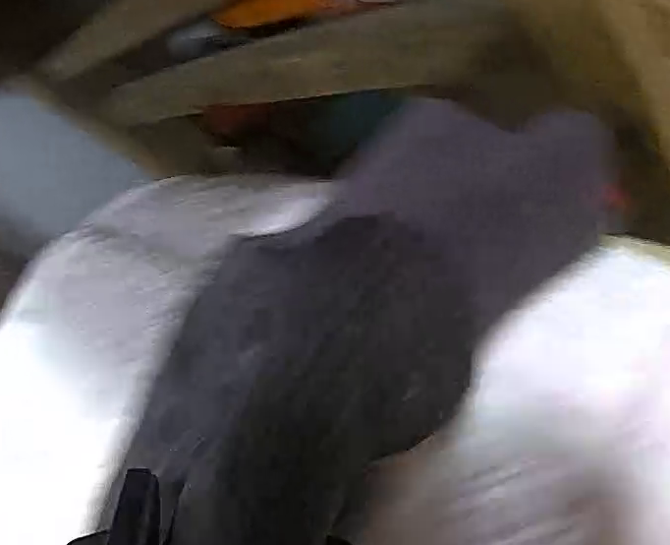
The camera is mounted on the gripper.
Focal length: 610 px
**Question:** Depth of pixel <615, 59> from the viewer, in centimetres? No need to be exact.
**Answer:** 22 centimetres.

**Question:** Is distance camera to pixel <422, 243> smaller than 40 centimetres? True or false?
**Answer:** True.

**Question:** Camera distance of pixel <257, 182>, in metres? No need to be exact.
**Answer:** 0.34 metres.

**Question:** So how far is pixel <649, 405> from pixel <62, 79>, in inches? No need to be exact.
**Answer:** 31 inches.

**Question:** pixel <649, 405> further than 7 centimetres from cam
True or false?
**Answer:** True.

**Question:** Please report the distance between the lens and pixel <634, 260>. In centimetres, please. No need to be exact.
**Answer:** 16 centimetres.

